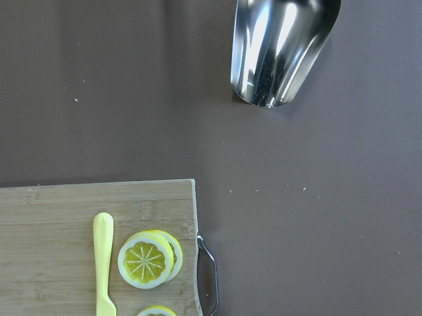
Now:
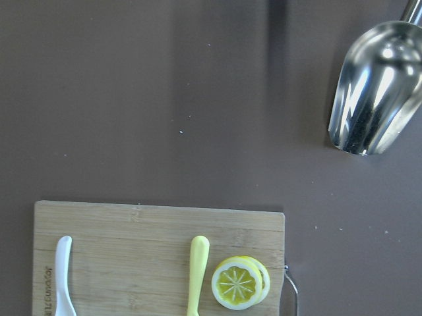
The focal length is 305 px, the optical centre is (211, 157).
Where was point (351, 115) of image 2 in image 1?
[253, 62]
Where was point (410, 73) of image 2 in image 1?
[314, 7]
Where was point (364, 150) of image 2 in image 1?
[272, 100]
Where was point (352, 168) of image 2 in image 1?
[264, 123]
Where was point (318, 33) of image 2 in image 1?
out of view
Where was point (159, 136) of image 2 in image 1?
[53, 107]
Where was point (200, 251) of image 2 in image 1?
[103, 230]
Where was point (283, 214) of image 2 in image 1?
[192, 180]
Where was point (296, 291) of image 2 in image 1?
[214, 262]
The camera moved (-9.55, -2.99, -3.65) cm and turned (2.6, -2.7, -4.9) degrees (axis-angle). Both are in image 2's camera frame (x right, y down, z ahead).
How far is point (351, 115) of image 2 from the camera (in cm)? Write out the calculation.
In image 1: (253, 62)
Lens distortion: small
With the camera's turn undone = (253, 62) rotated by (-2.6, 2.7, 4.9) degrees = (274, 81)
Parallax in x = 274 - 351 = -77 px
Pixels from centre = 274 - 211 = 63 px
Depth = (focal length * move right - pixels from centre * move ahead) / parallax = (305 * (-9.55) - 63 * (-3.65)) / (-77) = (-2912.75 - (-229.95)) / (-77) = -2682.8 / (-77) = 34.8 cm
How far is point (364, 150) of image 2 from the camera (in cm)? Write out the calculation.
In image 1: (272, 100)
Lens distortion: small
With the camera's turn undone = (272, 100) rotated by (-2.6, 2.7, 4.9) degrees = (291, 120)
Parallax in x = 291 - 364 = -73 px
Pixels from centre = 291 - 211 = 80 px
Depth = (focal length * move right - pixels from centre * move ahead) / parallax = (305 * (-9.55) - 80 * (-3.65)) / (-73) = (-2912.75 - (-292)) / (-73) = -2620.75 / (-73) = 35.9 cm
